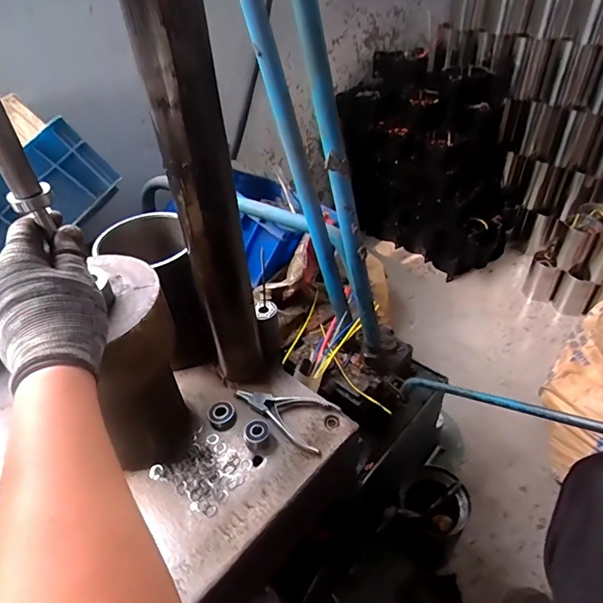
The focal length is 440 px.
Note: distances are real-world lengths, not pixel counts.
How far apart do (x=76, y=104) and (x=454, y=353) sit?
1.05 meters

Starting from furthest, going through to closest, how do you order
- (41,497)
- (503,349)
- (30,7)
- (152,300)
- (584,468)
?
1. (503,349)
2. (30,7)
3. (584,468)
4. (152,300)
5. (41,497)

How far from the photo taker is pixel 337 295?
0.69 m

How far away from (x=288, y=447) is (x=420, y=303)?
0.93m

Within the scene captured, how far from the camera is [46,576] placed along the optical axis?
0.20 metres

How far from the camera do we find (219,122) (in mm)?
412

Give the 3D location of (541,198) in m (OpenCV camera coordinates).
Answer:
(0.793, -0.341, 1.454)

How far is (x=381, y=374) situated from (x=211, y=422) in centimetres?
29.9

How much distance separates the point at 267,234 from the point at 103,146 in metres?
0.39

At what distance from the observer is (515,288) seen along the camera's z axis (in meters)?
1.39

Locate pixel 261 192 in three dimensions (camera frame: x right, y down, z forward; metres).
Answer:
(-0.101, -0.272, 1.102)

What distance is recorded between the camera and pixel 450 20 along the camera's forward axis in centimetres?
141.3

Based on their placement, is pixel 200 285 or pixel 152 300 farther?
pixel 200 285

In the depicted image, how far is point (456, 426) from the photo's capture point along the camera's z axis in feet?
3.35

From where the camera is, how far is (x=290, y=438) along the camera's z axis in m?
0.54

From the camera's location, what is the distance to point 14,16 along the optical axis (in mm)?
737

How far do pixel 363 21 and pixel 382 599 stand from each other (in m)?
1.58

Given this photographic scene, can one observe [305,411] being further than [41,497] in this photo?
Yes

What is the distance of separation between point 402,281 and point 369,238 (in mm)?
266

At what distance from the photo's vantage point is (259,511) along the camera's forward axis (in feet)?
1.57

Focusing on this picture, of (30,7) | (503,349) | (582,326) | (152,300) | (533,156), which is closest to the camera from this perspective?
(152,300)

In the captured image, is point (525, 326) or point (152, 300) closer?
point (152, 300)

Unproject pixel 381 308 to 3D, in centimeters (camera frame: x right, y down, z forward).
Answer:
(22.6, 2.1, 123.8)
